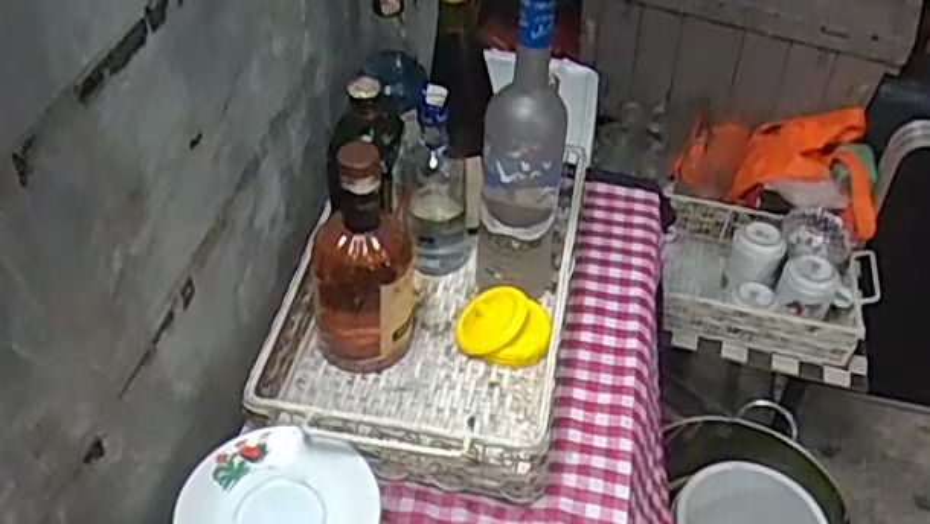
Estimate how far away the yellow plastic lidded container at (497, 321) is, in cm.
85.7
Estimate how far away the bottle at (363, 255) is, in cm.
80.1
